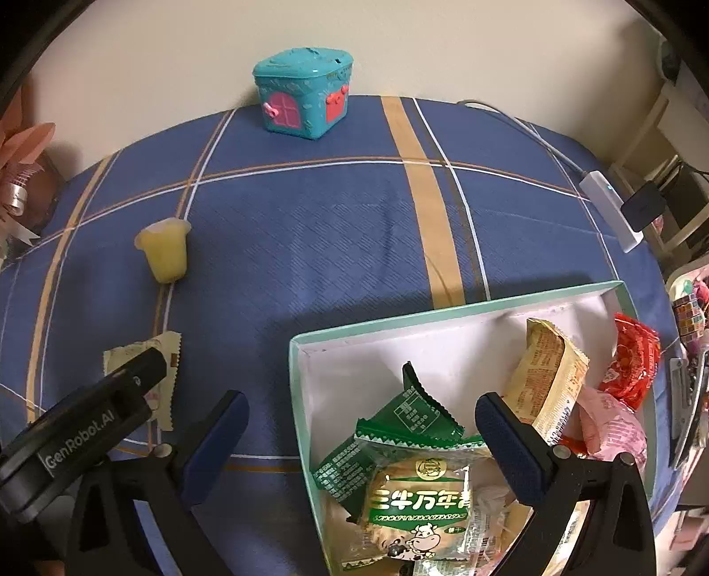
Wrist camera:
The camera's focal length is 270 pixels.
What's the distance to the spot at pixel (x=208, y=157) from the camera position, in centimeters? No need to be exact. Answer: Roughly 24 centimeters from the viewpoint.
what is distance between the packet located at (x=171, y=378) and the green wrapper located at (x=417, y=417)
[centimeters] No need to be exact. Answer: I'd say 15 centimeters.
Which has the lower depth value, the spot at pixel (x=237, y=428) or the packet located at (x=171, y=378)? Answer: The spot at pixel (x=237, y=428), it seems.
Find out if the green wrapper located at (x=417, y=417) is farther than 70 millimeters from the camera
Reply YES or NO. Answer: YES
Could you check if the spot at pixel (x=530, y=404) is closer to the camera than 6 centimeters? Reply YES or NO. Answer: NO
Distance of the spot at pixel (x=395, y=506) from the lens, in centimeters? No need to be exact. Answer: It's roughly 8 centimeters from the lens.
